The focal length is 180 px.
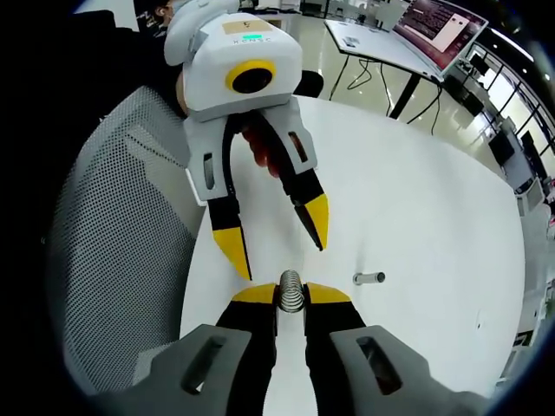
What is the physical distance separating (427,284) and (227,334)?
0.303 meters

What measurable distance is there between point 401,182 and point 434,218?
0.095 metres

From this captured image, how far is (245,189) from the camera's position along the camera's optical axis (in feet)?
0.859

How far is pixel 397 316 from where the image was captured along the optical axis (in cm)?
18.9

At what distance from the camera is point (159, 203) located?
0.198 meters

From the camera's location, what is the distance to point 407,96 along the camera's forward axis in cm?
48.4

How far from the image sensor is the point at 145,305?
162 mm

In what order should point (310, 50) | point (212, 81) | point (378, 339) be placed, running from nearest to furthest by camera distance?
1. point (378, 339)
2. point (212, 81)
3. point (310, 50)

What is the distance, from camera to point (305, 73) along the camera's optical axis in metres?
0.735

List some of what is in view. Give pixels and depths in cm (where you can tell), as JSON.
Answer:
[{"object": "metal pin", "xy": [368, 277], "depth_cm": 17.8}, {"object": "spring", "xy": [292, 289]}]

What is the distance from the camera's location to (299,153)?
14.4cm

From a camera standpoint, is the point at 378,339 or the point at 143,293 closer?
the point at 378,339

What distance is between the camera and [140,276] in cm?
16.3

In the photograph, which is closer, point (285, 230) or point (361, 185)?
point (285, 230)

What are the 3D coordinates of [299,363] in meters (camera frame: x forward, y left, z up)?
(0.166, -0.019, -0.197)

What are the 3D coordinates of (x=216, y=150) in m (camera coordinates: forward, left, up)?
(0.121, 0.048, 0.040)

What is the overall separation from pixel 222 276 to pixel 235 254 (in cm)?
10.7

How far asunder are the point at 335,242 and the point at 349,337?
18.9 centimetres
